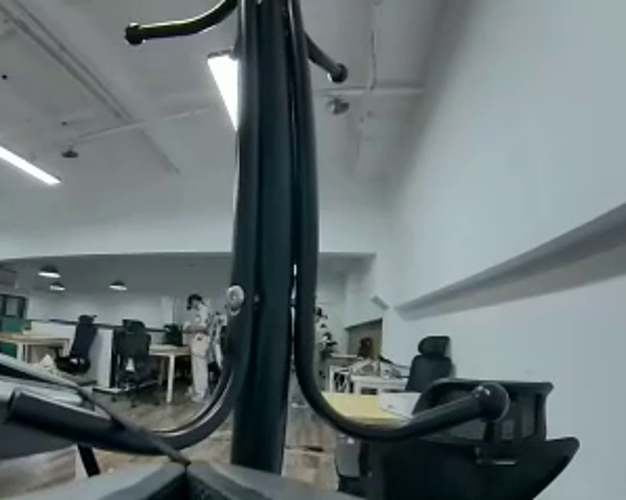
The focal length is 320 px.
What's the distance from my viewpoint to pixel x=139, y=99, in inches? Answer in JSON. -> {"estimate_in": 114.1}
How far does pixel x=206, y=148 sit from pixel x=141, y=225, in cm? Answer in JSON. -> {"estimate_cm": 141.1}
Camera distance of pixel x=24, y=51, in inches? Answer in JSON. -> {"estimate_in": 78.4}
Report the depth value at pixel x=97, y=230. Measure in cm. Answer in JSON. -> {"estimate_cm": 389.5}
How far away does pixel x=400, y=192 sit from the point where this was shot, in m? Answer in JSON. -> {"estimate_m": 3.366}
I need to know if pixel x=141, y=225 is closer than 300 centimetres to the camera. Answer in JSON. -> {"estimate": false}
